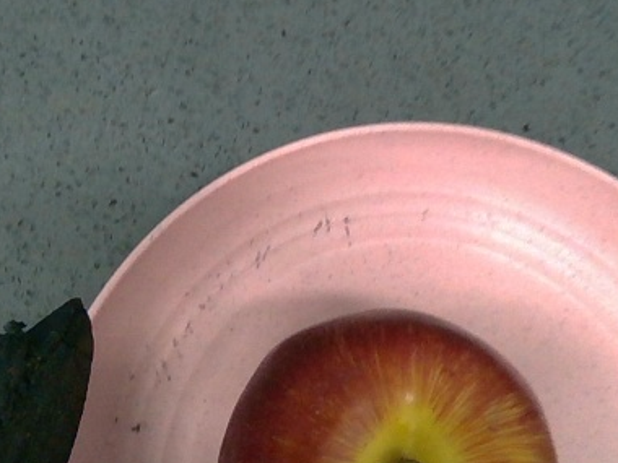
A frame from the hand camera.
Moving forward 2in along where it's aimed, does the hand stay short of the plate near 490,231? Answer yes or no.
Yes.
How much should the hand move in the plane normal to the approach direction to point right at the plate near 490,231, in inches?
2.1in to the right; 1.9in down.
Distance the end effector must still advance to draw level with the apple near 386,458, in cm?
0.6cm.
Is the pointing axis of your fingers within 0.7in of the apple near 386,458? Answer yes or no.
No.
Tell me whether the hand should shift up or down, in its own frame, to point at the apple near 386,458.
Down.
